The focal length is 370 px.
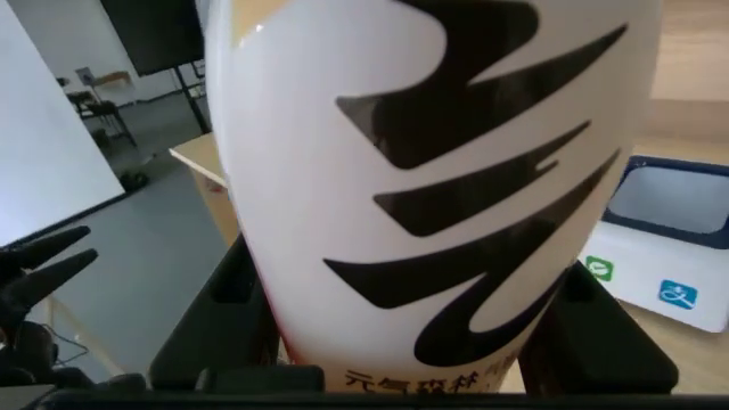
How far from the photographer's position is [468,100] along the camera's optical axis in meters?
0.045

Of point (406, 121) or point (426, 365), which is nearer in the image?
point (406, 121)

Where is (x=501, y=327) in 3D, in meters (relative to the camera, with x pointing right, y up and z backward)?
(0.026, -0.022, -0.068)

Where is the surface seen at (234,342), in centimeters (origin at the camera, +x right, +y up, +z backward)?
(-2.4, -2.6, -7.2)

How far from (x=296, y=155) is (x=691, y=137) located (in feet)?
1.803

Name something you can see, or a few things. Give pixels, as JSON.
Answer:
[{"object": "scanner", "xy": [668, 246]}]

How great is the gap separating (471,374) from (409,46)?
6.4 cm

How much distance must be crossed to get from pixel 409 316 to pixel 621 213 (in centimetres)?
25.4

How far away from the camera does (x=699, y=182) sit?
24.7cm

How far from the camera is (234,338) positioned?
7.2 centimetres

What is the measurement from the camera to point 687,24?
0.463 meters

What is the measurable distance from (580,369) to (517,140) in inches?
1.77

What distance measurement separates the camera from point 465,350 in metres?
0.069

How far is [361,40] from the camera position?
4.3 centimetres

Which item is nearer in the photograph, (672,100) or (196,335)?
(196,335)

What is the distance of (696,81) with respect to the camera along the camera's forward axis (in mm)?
487

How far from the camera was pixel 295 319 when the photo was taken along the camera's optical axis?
0.234 feet

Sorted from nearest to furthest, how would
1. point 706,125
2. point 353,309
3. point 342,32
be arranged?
point 342,32
point 353,309
point 706,125
